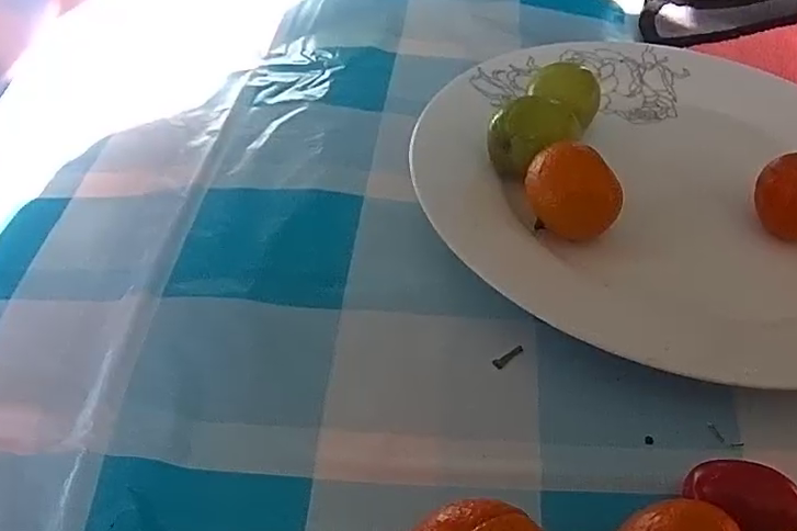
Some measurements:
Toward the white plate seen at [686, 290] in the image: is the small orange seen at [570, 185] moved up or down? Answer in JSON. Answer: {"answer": "down"}
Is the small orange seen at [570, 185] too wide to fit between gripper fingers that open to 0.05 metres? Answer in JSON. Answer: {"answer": false}
